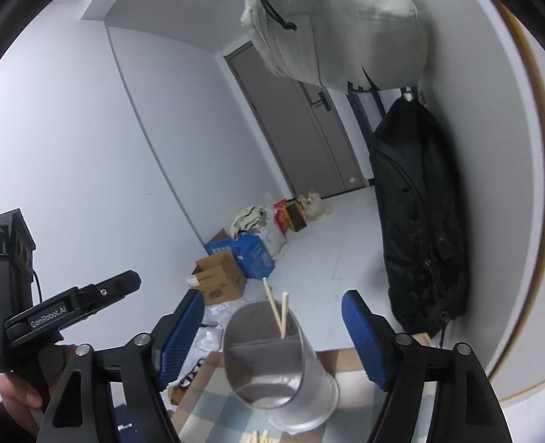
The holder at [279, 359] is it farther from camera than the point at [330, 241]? no
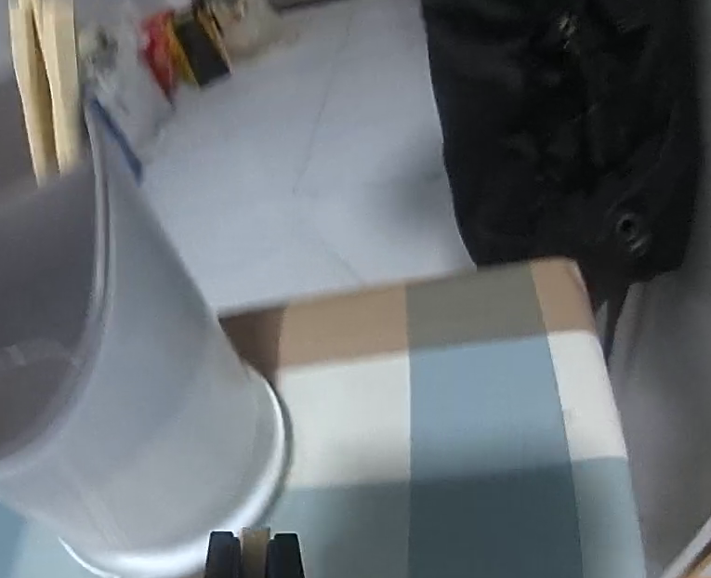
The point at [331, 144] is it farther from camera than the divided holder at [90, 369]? yes
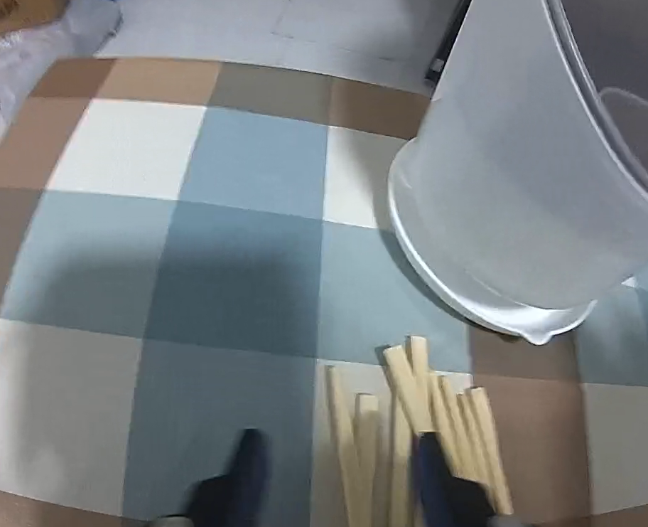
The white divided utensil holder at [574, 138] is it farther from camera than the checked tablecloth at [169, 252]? no
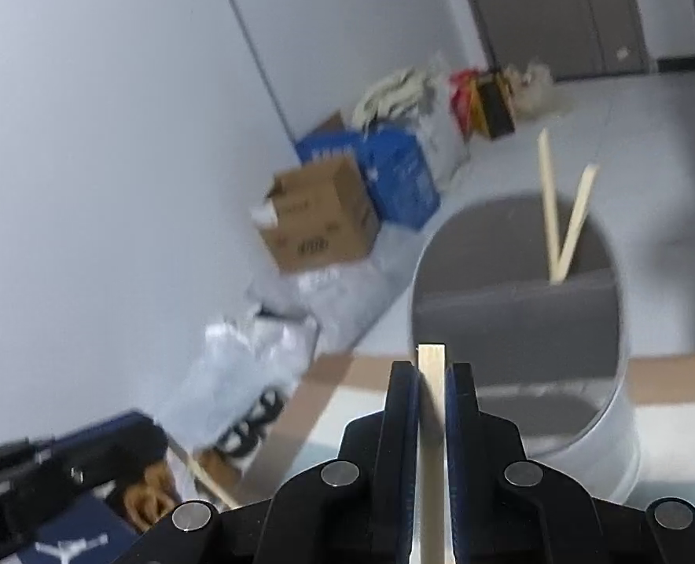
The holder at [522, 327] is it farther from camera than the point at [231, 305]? no
